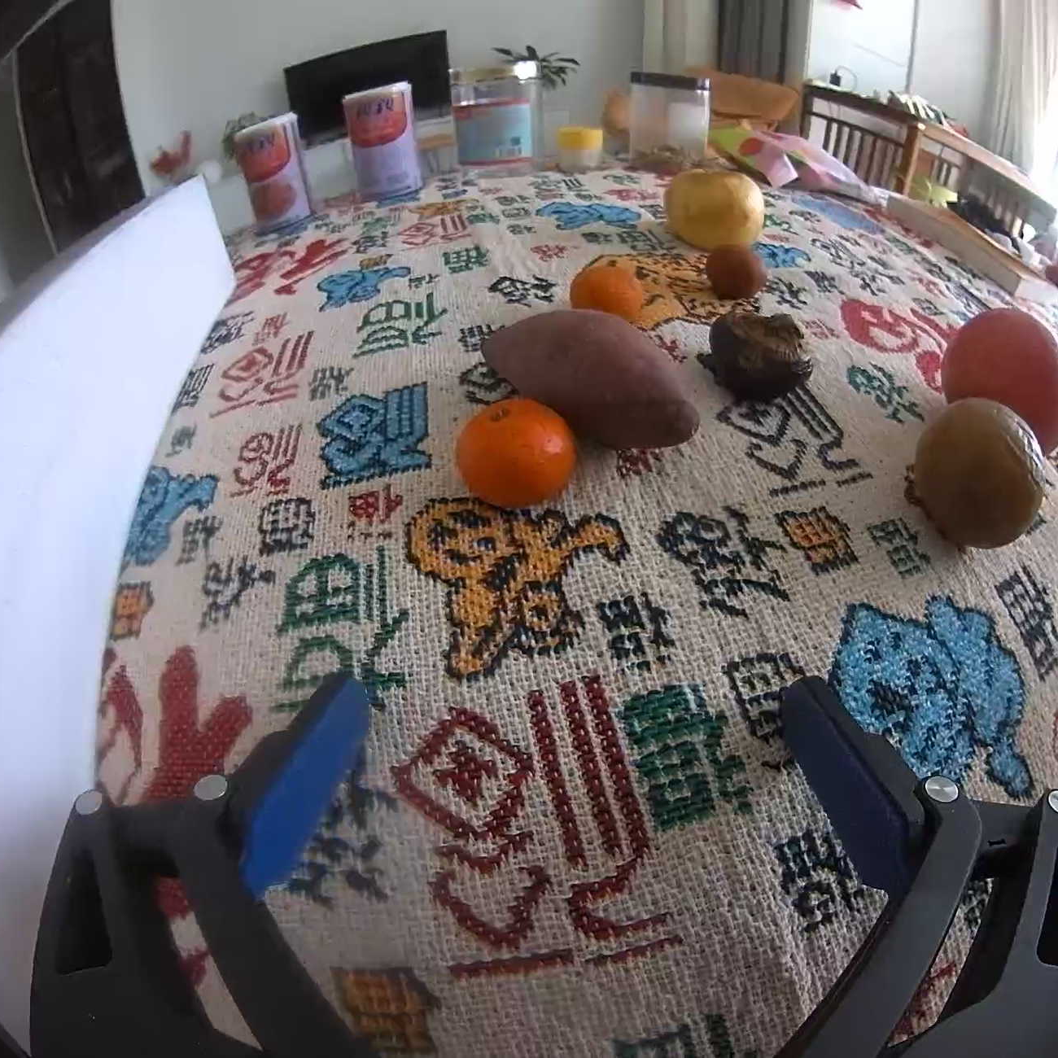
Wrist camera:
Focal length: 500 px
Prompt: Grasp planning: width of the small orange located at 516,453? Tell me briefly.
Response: roughly 3.2 cm

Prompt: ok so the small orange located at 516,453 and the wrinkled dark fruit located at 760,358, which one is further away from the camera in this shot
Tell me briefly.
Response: The wrinkled dark fruit is deeper.

